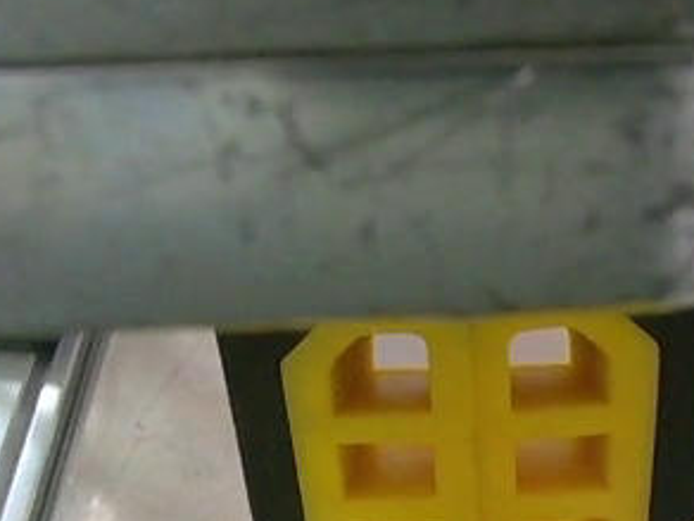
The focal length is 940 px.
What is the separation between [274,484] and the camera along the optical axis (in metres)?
0.102

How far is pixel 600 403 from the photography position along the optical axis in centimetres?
9.4

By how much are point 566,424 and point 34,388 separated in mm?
386

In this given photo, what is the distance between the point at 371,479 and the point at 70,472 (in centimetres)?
34.5

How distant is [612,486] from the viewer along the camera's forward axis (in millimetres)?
98

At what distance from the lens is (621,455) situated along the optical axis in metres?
0.097

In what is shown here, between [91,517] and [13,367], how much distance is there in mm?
86

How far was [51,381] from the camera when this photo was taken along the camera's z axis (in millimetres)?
443

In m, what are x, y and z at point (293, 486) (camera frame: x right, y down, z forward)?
(-0.006, 0.025, 0.101)

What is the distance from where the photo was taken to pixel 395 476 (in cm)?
10.2

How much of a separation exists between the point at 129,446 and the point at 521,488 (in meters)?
0.350

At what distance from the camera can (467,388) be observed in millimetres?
94

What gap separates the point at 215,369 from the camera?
44.7cm

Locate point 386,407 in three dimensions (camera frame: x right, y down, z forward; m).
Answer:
(0.004, 0.015, 0.097)

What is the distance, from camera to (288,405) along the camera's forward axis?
9.8cm

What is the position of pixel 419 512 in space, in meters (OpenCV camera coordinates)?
(0.008, 0.028, 0.101)
